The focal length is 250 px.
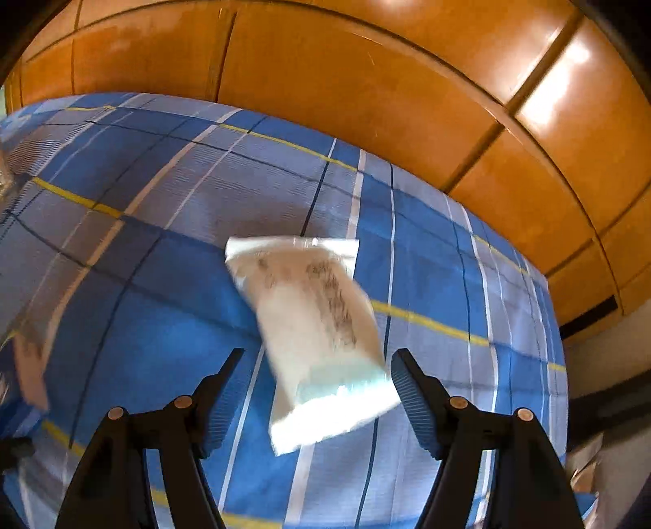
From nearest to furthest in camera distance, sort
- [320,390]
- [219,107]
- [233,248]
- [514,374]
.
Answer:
[320,390] < [233,248] < [514,374] < [219,107]

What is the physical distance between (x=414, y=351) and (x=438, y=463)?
0.092 metres

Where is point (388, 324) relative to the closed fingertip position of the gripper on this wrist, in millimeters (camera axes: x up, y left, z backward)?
(7, -49, -48)

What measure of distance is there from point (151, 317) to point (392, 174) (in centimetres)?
29.5

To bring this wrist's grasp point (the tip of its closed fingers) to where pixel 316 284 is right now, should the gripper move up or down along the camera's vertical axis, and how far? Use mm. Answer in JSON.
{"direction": "up", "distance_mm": 36}

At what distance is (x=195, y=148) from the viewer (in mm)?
196

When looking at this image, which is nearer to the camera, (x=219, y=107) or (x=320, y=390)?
(x=320, y=390)

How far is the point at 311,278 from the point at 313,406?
6.5 centimetres

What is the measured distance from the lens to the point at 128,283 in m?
0.124

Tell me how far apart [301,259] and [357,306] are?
1.62 inches

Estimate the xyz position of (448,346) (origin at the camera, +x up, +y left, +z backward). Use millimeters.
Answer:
(-52, -109, -188)

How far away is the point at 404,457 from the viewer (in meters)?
0.130

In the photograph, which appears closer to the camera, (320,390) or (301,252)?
(320,390)

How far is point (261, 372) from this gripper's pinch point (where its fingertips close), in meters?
0.037

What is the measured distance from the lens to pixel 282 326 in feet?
0.389

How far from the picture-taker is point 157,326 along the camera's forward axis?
121 mm

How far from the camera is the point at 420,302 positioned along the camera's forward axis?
0.652 ft

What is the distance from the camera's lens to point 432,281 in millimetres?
216

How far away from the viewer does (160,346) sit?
0.384ft

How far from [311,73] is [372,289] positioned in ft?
0.924

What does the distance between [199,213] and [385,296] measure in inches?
6.08

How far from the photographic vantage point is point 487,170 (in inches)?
11.40

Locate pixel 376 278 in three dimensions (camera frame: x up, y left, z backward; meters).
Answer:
(0.005, -0.044, -0.193)

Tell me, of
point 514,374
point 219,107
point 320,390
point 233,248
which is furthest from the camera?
point 219,107

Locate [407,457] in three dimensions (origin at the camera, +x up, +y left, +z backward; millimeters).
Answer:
(-116, -58, -131)

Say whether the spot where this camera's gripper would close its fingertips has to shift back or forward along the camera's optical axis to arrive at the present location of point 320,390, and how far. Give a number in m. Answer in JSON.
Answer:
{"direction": "back", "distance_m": 0.019}

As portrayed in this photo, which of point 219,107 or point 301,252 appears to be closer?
point 301,252
